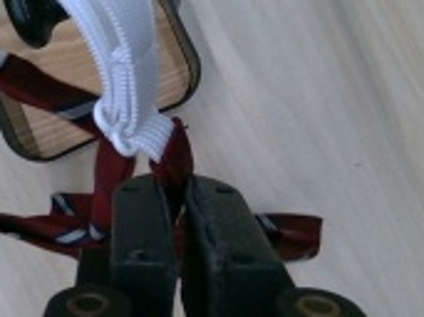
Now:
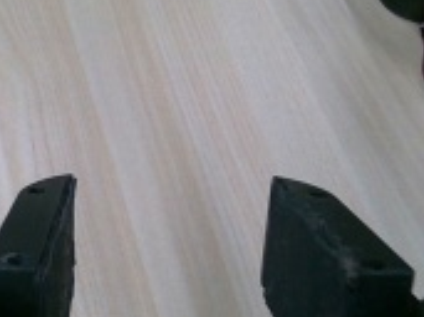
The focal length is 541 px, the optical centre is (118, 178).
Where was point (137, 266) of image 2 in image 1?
out of view
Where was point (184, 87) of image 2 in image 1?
out of view
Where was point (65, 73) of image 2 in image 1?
out of view
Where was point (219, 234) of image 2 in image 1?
out of view
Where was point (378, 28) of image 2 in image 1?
[18, 167]
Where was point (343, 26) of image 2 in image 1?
out of view
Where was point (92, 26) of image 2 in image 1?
out of view
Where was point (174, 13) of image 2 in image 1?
out of view
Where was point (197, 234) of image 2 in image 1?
out of view
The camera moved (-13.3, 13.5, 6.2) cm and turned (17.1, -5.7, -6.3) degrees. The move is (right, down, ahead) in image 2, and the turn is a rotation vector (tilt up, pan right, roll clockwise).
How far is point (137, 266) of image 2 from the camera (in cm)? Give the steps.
In image 1: out of view, so can't triangulate
Depth by eye ≈ 19.6 cm
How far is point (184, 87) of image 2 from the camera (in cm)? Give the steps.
In image 1: out of view, so can't triangulate
Depth by eye ≈ 21.6 cm
